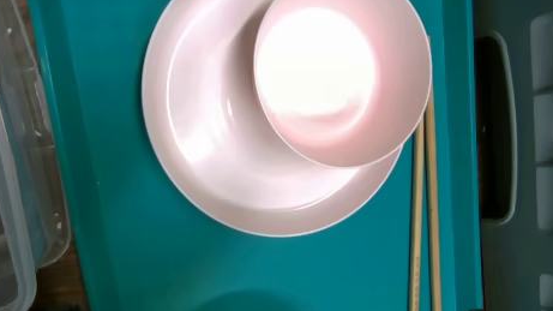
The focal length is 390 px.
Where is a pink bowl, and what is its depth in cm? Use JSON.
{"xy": [342, 63], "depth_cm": 27.9}
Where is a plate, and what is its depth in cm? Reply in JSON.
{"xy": [274, 195], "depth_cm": 27.7}
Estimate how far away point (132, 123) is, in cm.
25.1
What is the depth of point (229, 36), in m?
0.259
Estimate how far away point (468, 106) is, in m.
0.306
